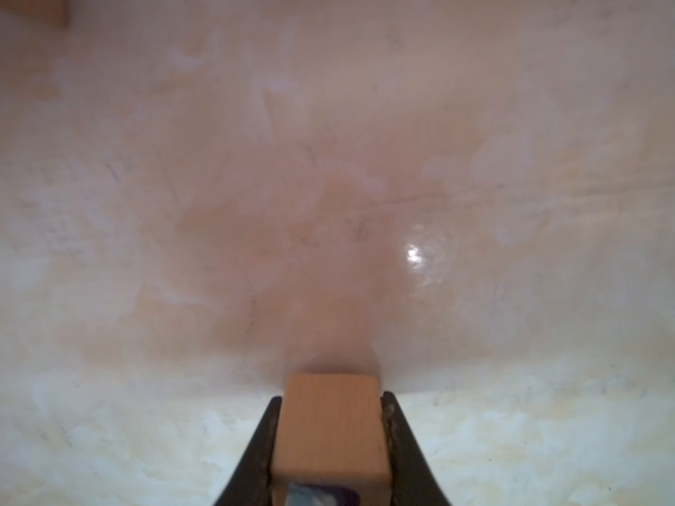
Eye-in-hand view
Estimate depth: the spot at (66, 108).
=> approximately 6.8 centimetres
Quick one: depth of the spot at (338, 72)?
=> approximately 6.6 centimetres
Estimate the distance that separates the spot at (376, 487) and the spot at (66, 108).
=> approximately 11.8 centimetres
Need depth of the spot at (376, 487) from the camera.
=> approximately 6.9 centimetres
The spot at (51, 172) — depth?
=> approximately 7.4 centimetres
